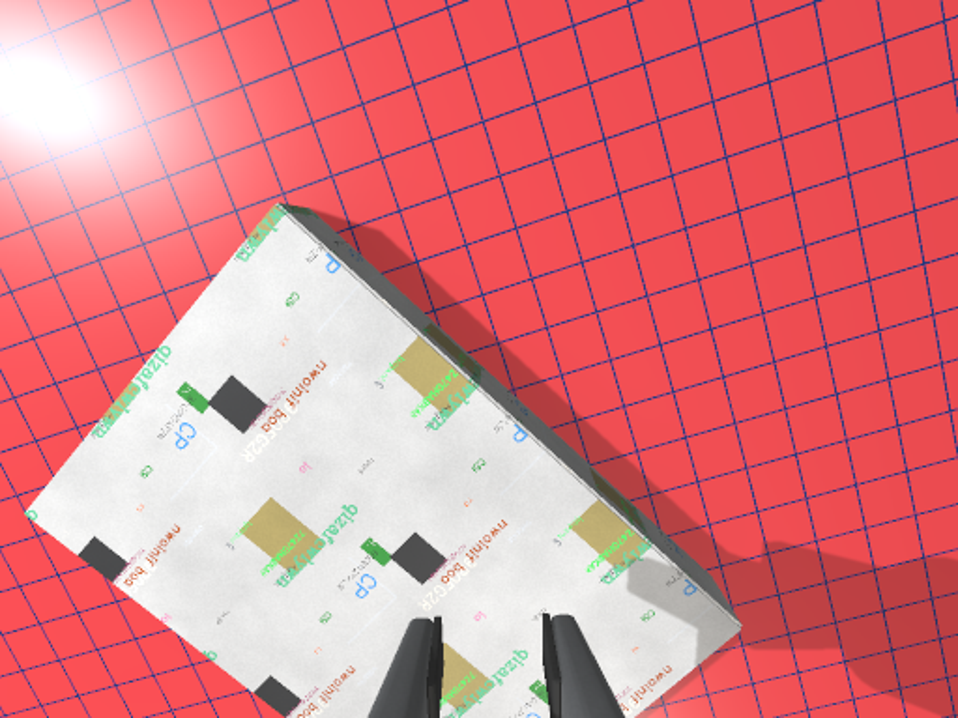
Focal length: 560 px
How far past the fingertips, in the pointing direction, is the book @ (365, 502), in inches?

About 2.7 inches.

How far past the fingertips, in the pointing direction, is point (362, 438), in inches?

About 2.7 inches.

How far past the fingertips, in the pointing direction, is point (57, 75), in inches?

About 4.1 inches.

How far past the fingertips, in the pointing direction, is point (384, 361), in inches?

About 2.7 inches.

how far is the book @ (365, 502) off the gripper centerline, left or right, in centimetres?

Left: 4.2 centimetres.

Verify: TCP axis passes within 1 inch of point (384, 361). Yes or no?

No.

